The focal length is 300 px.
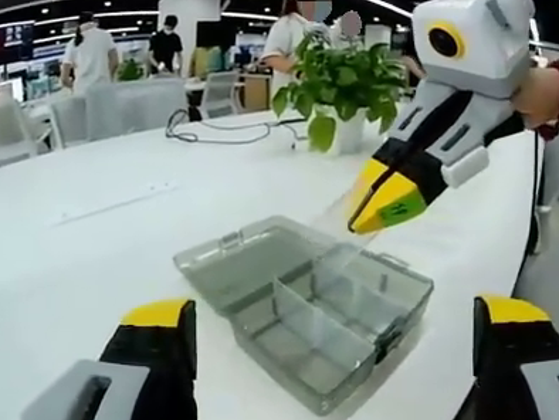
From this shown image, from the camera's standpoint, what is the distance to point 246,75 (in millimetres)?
4178

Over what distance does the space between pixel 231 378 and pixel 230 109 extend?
316.7 centimetres

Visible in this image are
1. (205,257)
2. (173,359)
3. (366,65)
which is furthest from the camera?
(366,65)

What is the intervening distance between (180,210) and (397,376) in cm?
40.4

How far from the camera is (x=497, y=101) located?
14.2 cm

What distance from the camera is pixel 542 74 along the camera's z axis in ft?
0.450

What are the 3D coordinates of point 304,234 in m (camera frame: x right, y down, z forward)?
(0.031, 0.031, 0.377)

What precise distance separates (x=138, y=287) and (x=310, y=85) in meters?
0.592

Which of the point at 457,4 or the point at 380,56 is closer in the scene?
the point at 457,4

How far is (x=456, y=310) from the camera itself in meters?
0.270

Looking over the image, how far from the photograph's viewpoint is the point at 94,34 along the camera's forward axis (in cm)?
166.3

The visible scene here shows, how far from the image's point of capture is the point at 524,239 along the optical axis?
0.362m

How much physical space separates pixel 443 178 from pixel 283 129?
898 millimetres

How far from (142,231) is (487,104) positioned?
17.88 inches

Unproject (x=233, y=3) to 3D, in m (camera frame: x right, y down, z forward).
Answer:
(-1.092, -3.979, 4.858)

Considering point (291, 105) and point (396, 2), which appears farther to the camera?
point (396, 2)

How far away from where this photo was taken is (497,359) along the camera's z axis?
0.063 meters

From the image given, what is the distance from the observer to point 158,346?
3.06 inches

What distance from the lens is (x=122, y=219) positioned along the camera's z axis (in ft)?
1.502

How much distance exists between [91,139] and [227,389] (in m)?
1.086

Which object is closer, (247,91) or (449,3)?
(449,3)

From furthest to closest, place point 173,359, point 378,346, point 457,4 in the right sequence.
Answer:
1. point 378,346
2. point 457,4
3. point 173,359

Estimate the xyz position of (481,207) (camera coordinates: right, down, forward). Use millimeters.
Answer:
(373, 6, 467)
